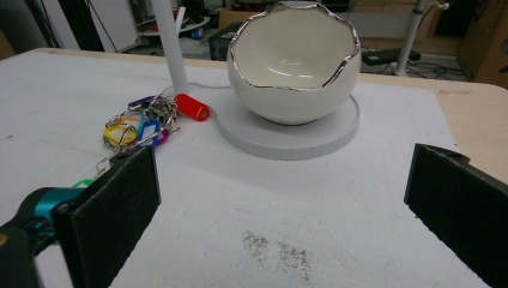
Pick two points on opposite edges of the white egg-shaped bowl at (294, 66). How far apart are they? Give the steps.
True size ≈ 13.6 cm
Opposite edges: (240, 27), (347, 98)
Apparent size = √((347 - 240)² + (98 - 27)²) = 128 px
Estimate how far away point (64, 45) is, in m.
1.37
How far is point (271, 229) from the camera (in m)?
0.20
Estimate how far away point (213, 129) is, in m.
0.30
